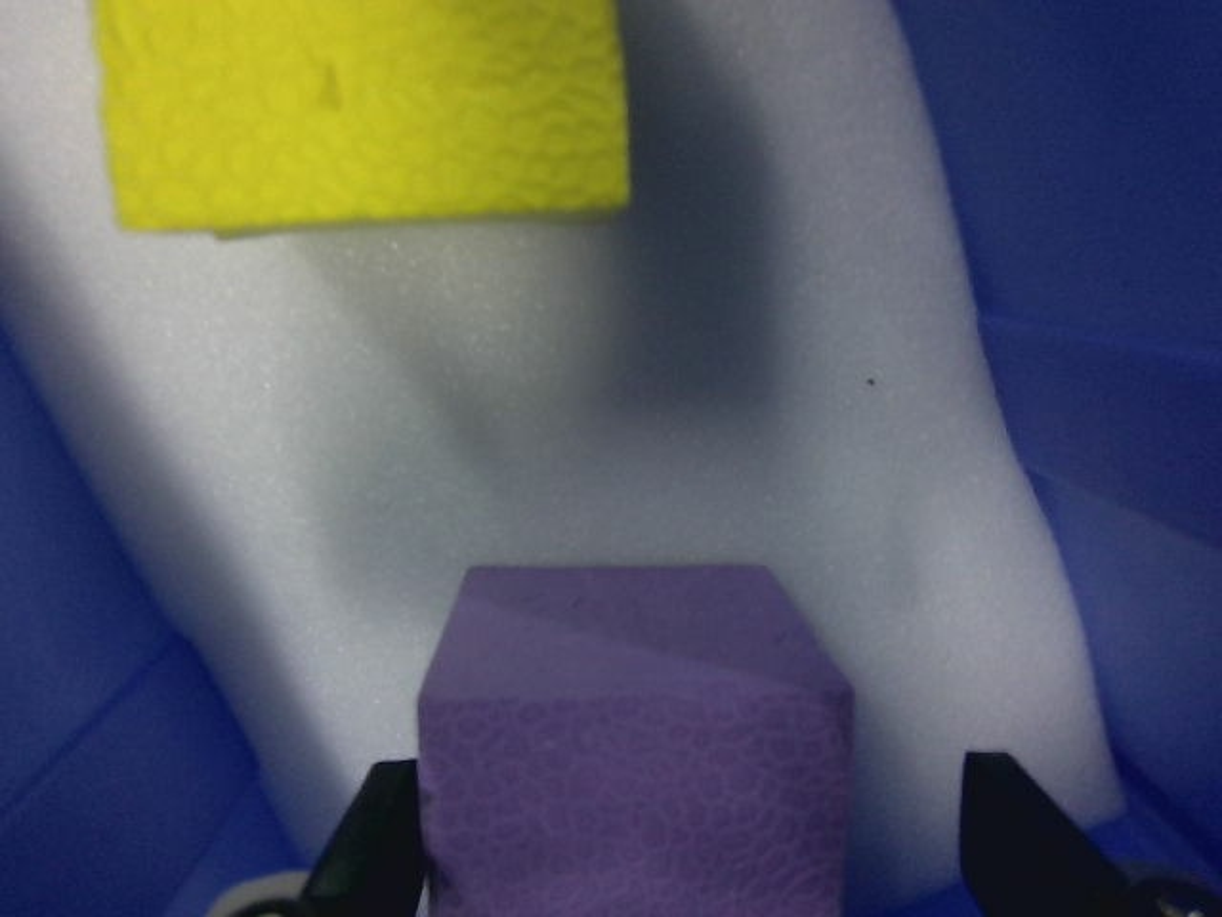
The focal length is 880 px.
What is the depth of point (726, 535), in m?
0.177
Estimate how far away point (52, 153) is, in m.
0.157
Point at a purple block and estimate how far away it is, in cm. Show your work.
Pixel: (631, 736)
Endpoints: (421, 742), (850, 742)
Span in the image = 850 - 421 = 429 px
Physical span: about 6.0 cm
Distance = focal length * physical span / span in the image = 880 * 6.0 / 429 = 12.3 cm
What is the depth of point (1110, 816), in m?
0.195
